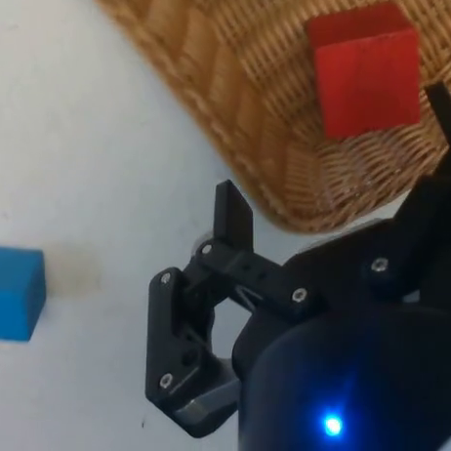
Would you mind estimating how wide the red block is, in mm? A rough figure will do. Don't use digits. Forty-nine millimetres.
